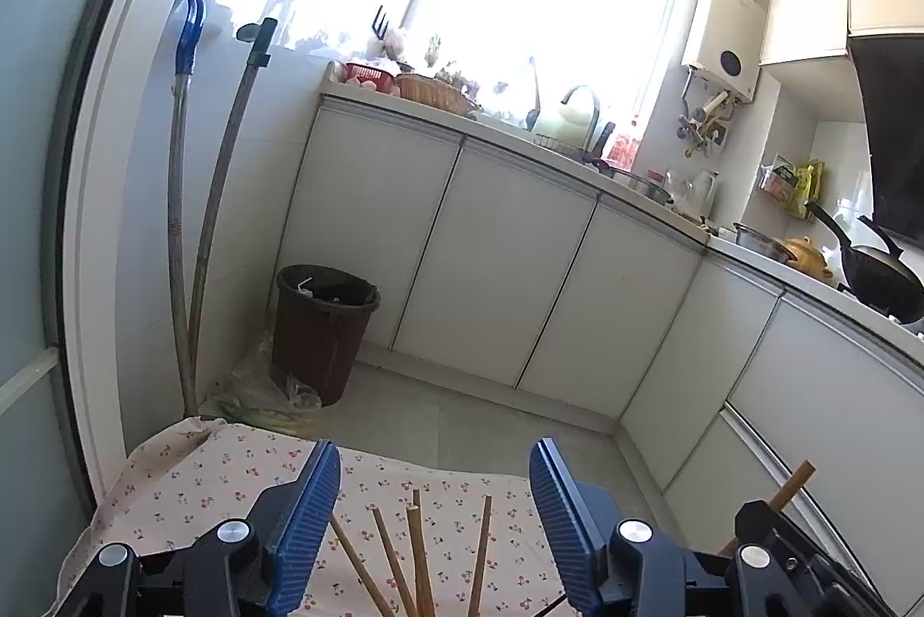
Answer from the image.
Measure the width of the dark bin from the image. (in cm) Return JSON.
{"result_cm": 21.1}
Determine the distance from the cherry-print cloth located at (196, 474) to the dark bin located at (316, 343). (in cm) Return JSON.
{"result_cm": 54.2}
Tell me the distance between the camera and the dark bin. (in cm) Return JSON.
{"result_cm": 94.7}
